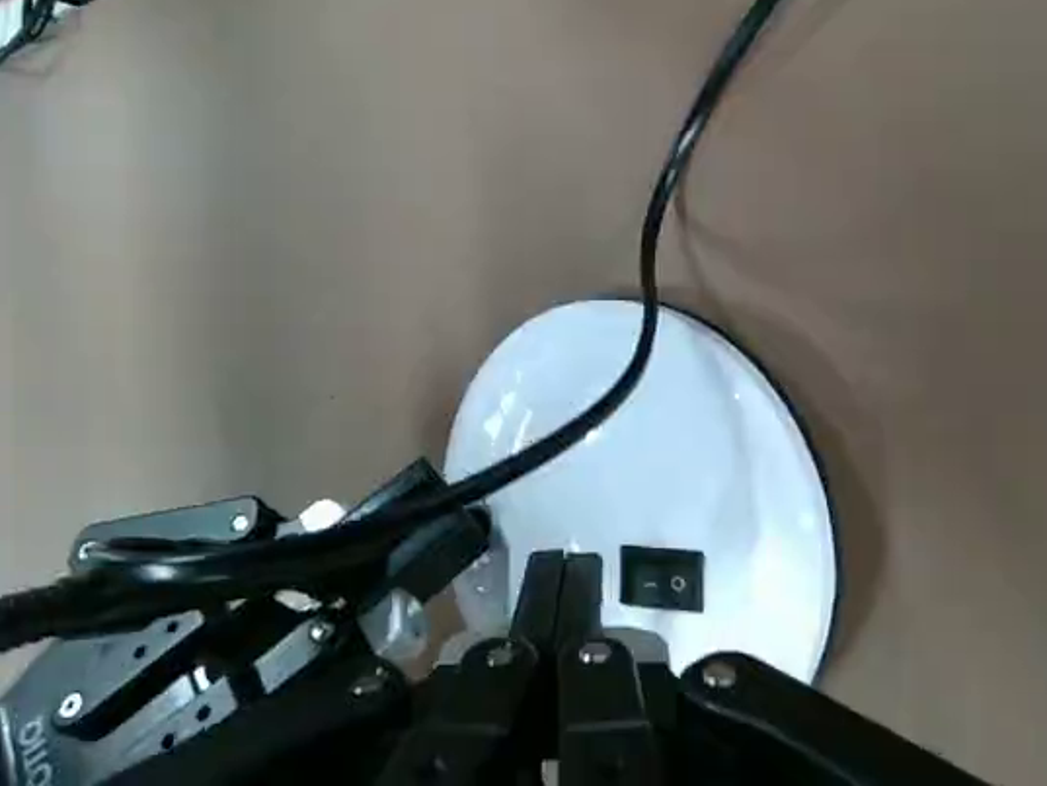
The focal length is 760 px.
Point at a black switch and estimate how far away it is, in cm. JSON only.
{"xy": [667, 582], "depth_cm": 21.4}
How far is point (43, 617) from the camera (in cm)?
16.2
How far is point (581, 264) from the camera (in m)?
0.243
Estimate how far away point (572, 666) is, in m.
0.107
